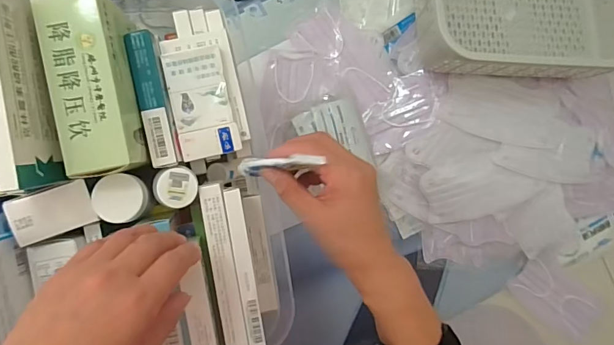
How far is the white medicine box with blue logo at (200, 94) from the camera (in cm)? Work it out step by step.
Edge pixels: (170, 42), (196, 160)
Physical span ≈ 11.4 cm
Span in pixels = sqrt((196 - 170)^2 + (160 - 42)^2) = 121 px
Focal length ≈ 430 px
Depth = focal length * physical span / span in pixels = 430 * 11.4 / 121 = 40.5 cm
